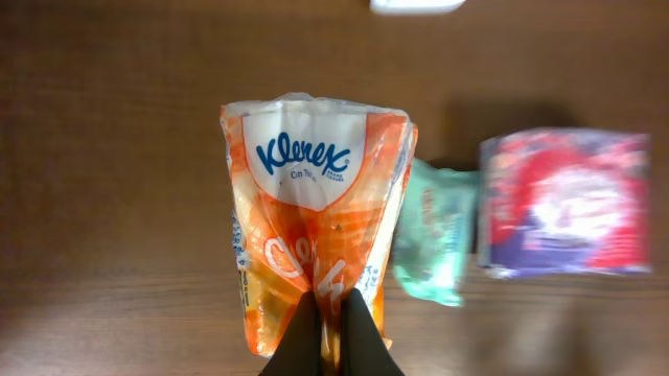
Given pixel (498, 100) and pixel (514, 233), the farther one from the lens is pixel (498, 100).
In camera coordinates, pixel (593, 249) has a depth of 28 centimetres.
Pixel (627, 204) is at a depth of 28 centimetres.
The camera is separated from pixel (223, 27) by 31 centimetres.
Pixel (264, 68) appears at a camera distance of 31 centimetres.
